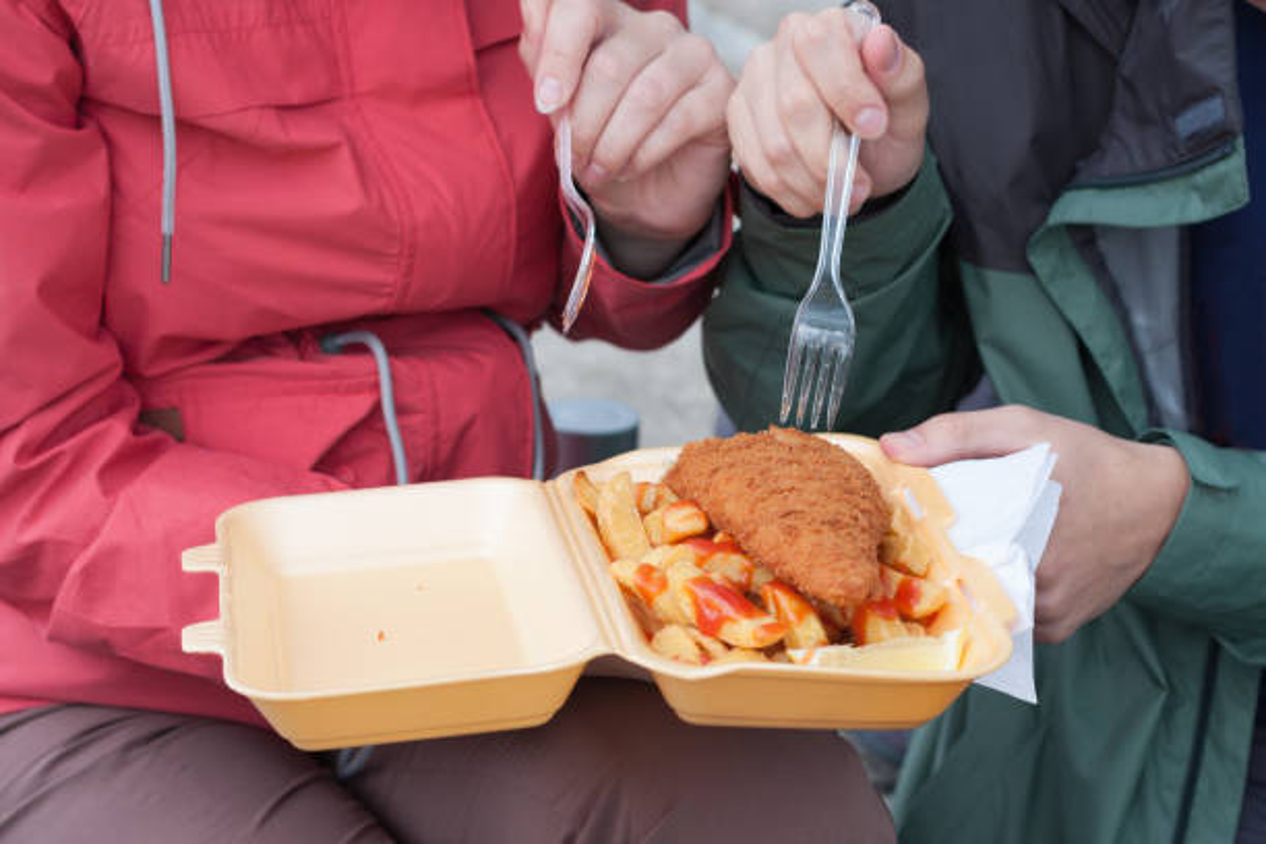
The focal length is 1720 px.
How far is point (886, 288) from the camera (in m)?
1.053
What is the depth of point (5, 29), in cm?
89.5
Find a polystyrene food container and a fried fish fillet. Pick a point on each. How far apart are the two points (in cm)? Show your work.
Polystyrene food container: pixel (518, 615), depth: about 86.8 cm
Fried fish fillet: pixel (791, 507), depth: about 86.2 cm
Gap in the image plane: about 14.8 cm
Depth gap = 86.8 - 86.2 = 0.6 cm
Total distance = sqrt(gap in the image plane^2 + depth gap^2) = sqrt(14.8^2 + 0.6^2) = 14.8 cm
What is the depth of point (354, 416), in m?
1.011
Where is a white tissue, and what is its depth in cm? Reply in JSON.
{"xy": [1006, 538], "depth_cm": 86.0}
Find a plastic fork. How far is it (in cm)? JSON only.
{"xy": [582, 216], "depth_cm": 103.3}
